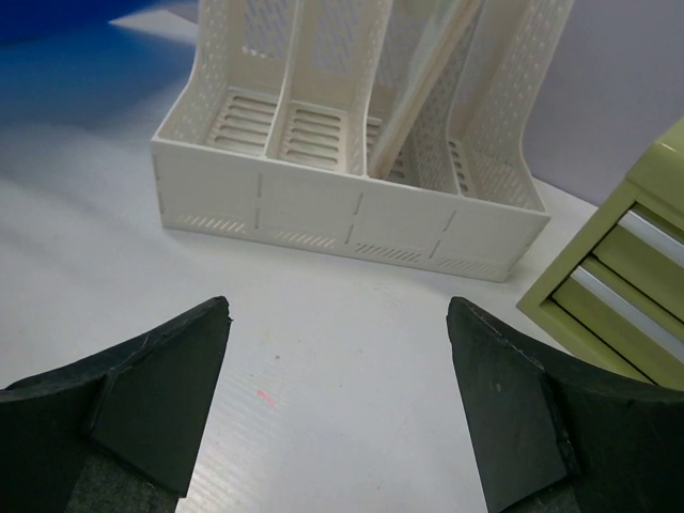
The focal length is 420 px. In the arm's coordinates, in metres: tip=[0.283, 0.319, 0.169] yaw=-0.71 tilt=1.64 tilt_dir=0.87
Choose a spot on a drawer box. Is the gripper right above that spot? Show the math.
Drawer box: pixel (631, 278)
Going straight down, the gripper lands at: (291, 457)
Offset right in the image ~ 0.239 m
Offset up in the image ~ 0.120 m
Image right, in the arm's axes = (cos(yaw), sin(yaw)) = (cos(-0.71), sin(-0.71)) = (0.758, -0.652)
Image up, in the arm's axes = (-sin(yaw), cos(yaw)) = (0.652, 0.758)
Move = offset right * image right + offset up * image up = 0.239 * (0.758, -0.652) + 0.120 * (0.652, 0.758) = (0.259, -0.065) m
New position = tip + move = (0.283, 0.319) + (0.259, -0.065) = (0.542, 0.254) m
Distance to move = sqrt(0.259**2 + (-0.065)**2) = 0.267 m
Lined up (within 0.02 m)? 0.267 >= 0.02, so no
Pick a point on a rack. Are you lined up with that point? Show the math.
Rack: pixel (352, 219)
Going straight down, the gripper lands at: (291, 457)
Offset right in the image ~ 0.026 m
Offset up in the image ~ 0.172 m
Image right, in the arm's axes = (cos(yaw), sin(yaw)) = (cos(-0.71), sin(-0.71)) = (0.758, -0.652)
Image up, in the arm's axes = (-sin(yaw), cos(yaw)) = (0.652, 0.758)
Move = offset right * image right + offset up * image up = 0.026 * (0.758, -0.652) + 0.172 * (0.652, 0.758) = (0.132, 0.113) m
New position = tip + move = (0.283, 0.319) + (0.132, 0.113) = (0.415, 0.432) m
Distance to move = sqrt(0.132**2 + 0.113**2) = 0.174 m
Lined up (within 0.02 m)? 0.174 >= 0.02, so no
